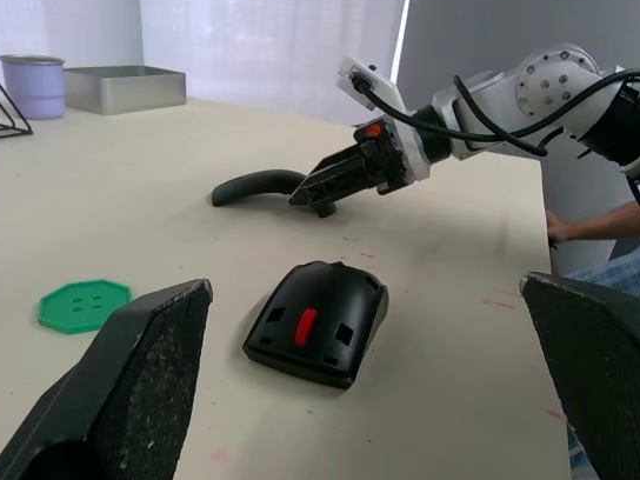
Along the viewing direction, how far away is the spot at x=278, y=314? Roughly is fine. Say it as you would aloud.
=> twenty-five centimetres
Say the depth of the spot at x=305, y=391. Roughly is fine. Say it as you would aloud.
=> twenty-two centimetres
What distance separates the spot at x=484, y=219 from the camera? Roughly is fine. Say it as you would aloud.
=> forty-six centimetres
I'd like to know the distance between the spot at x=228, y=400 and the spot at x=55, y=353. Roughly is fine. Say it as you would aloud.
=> nine centimetres
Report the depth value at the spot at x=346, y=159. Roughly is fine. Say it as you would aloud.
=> forty centimetres
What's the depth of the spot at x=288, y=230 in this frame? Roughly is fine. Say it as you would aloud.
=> thirty-eight centimetres
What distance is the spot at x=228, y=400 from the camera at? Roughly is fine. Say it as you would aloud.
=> twenty-one centimetres
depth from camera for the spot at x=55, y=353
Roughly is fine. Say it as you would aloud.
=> twenty-two centimetres
